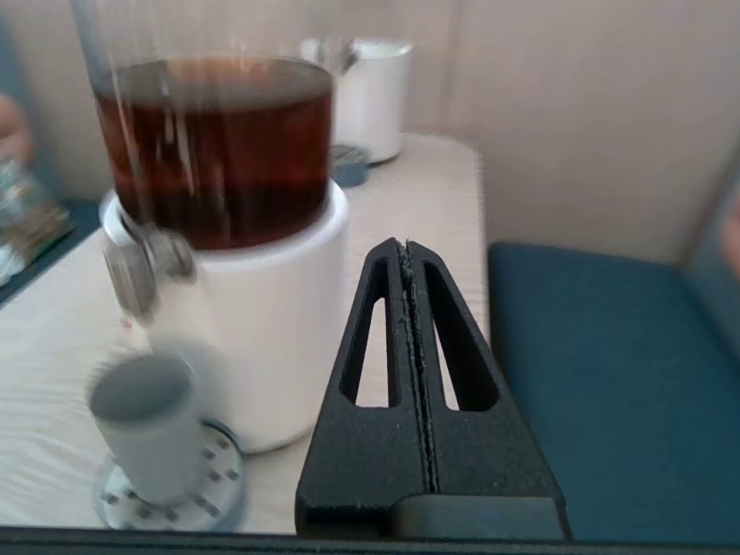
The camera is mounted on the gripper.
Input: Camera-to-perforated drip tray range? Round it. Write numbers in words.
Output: Forty centimetres.
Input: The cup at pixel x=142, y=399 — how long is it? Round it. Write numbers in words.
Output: Twelve centimetres.
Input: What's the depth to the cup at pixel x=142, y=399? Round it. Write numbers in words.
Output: Forty centimetres.
